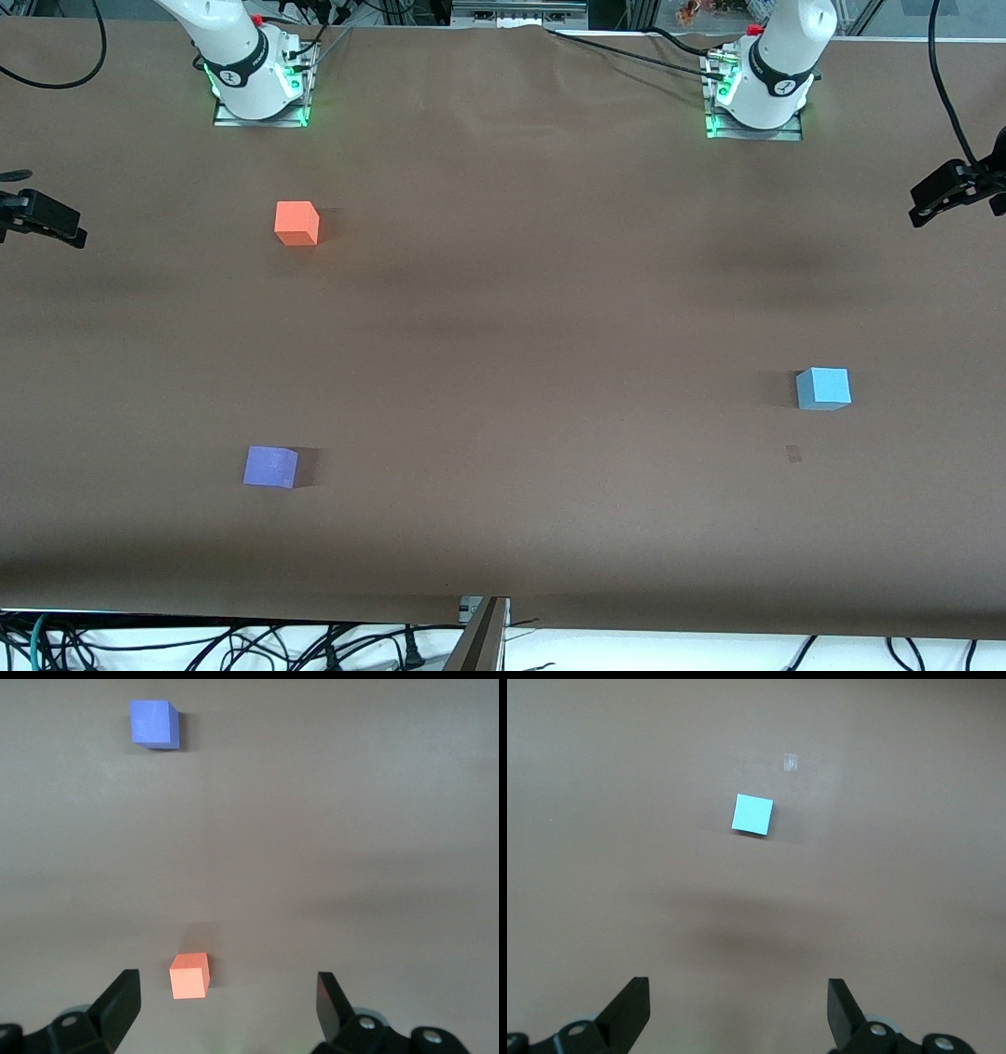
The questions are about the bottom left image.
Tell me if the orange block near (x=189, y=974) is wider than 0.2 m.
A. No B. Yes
A
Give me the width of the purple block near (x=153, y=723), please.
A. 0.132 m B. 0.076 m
B
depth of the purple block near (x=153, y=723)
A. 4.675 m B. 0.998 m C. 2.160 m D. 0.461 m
D
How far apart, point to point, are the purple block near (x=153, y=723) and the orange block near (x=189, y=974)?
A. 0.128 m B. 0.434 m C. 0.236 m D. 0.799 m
B
